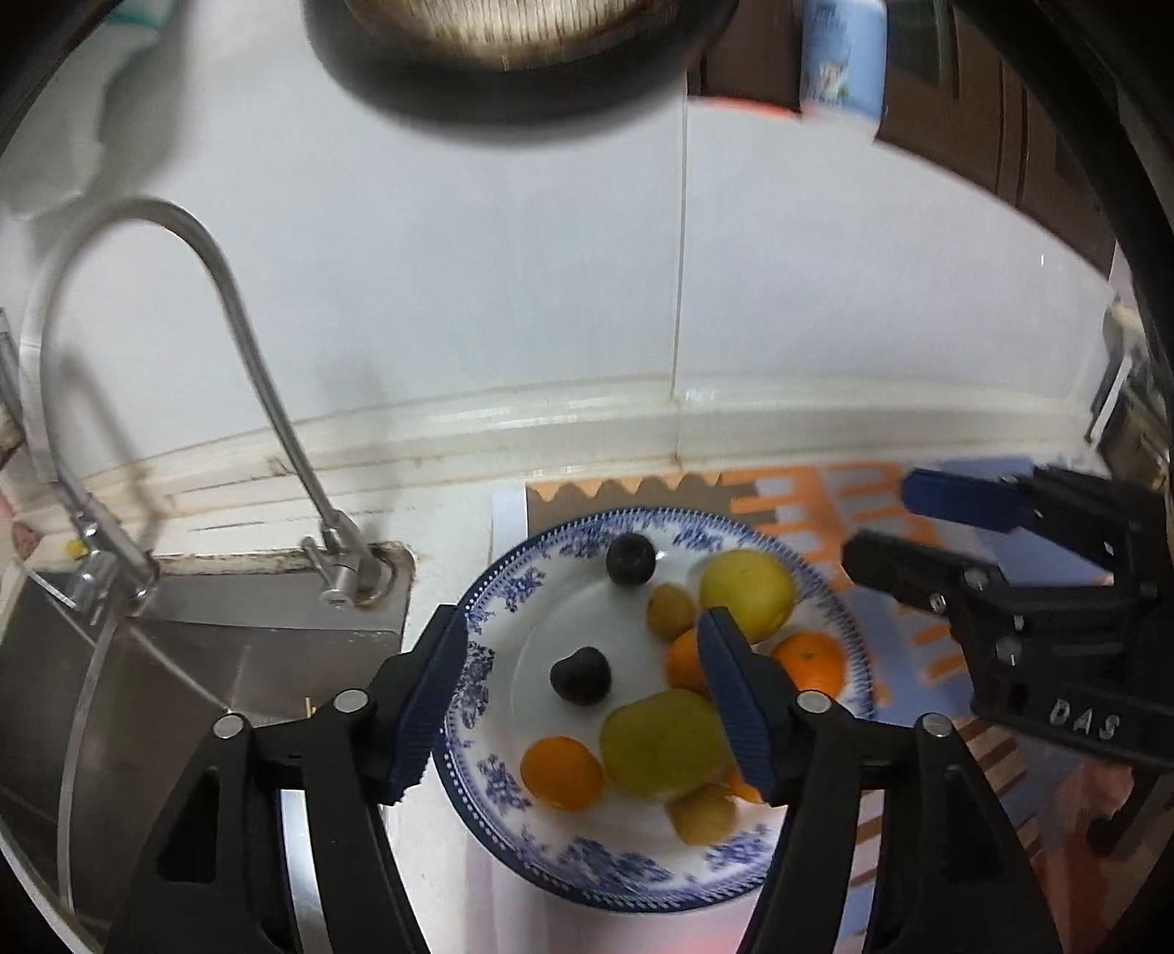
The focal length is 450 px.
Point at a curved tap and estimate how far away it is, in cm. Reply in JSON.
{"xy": [243, 352], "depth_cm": 14.9}
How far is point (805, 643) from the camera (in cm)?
17.8
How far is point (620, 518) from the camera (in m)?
0.267
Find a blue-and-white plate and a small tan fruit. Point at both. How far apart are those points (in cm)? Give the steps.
Blue-and-white plate: pixel (507, 601), depth ~ 23.1 cm
Small tan fruit: pixel (670, 609), depth ~ 21.6 cm
Offset in the image plane ~ 8.3 cm
Depth offset = 23.1 - 21.6 = 1.5 cm
Total distance = sqrt(offset in the image plane**2 + depth offset**2) = sqrt(8.3**2 + 1.5**2) = 8.4 cm
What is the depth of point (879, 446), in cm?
32.8
